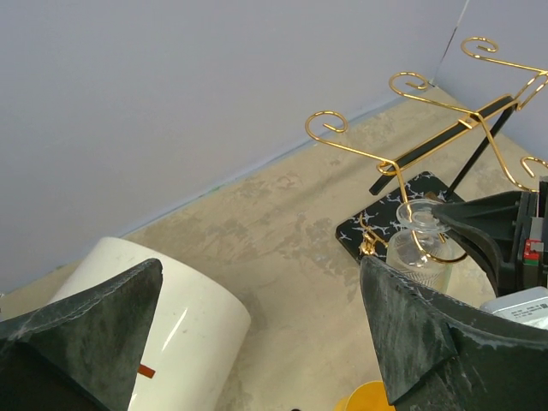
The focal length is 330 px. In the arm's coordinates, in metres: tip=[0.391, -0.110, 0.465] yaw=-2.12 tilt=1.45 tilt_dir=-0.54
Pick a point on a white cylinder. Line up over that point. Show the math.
White cylinder: pixel (200, 323)
Where the gripper would land: (276, 391)
Offset right in the picture ≈ -0.076 m
Offset up in the picture ≈ 0.039 m
Picture right, in the arm's axes = (cos(yaw), sin(yaw)) = (cos(-2.12), sin(-2.12)) = (-0.522, -0.853)
Picture up, in the arm's axes = (-sin(yaw), cos(yaw)) = (0.853, -0.522)
Move = offset right * picture right + offset up * picture up = -0.076 * (-0.522, -0.853) + 0.039 * (0.853, -0.522) = (0.073, 0.044) m
New position = tip + move = (0.391, -0.110) + (0.073, 0.044) = (0.464, -0.066) m
Length of the move = sqrt(0.073^2 + 0.044^2) = 0.085 m
Lined up to begin with (within 0.02 m)? 0.085 >= 0.02, so no
